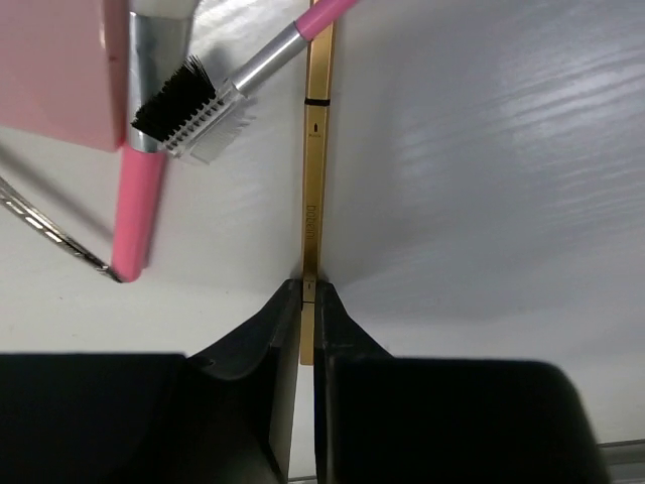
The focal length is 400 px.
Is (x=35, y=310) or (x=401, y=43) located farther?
(x=35, y=310)

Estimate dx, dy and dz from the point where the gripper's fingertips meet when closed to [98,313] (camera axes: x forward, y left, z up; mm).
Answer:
(18, 90, -12)

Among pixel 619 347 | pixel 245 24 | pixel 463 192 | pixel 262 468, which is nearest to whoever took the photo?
pixel 262 468

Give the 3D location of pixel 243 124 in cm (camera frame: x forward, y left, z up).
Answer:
(11.2, 2.2, 3.4)

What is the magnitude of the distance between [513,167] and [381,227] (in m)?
0.04

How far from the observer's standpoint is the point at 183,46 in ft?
0.32

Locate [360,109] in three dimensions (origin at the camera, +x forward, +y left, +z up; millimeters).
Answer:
(107, -10, 37)

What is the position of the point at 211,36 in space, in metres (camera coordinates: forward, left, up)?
(0.098, 0.028, 0.052)

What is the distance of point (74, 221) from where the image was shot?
13.8cm

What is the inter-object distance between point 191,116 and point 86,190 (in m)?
0.05

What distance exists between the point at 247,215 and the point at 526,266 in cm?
9.9

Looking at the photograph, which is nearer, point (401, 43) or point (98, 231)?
point (401, 43)

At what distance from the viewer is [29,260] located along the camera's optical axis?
15.1cm

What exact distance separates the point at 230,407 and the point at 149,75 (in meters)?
0.09

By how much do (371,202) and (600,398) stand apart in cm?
15.6

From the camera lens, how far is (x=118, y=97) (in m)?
0.11

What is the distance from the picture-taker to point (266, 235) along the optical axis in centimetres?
13.7

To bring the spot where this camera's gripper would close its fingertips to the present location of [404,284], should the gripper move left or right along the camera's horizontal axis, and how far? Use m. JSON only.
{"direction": "right", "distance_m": 0.037}

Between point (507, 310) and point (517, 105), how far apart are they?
0.08 meters

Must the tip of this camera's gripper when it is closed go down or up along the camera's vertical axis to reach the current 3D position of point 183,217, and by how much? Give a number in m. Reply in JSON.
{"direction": "up", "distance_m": 0.026}

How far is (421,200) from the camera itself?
4.89 inches

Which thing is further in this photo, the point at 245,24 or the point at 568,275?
the point at 568,275

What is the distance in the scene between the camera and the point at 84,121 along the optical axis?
11.2 cm

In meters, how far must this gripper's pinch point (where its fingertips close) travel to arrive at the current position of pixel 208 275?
0.04

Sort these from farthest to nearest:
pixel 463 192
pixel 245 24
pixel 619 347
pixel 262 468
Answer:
pixel 619 347, pixel 463 192, pixel 245 24, pixel 262 468

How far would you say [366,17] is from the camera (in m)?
0.09

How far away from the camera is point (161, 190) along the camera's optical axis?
0.418 feet
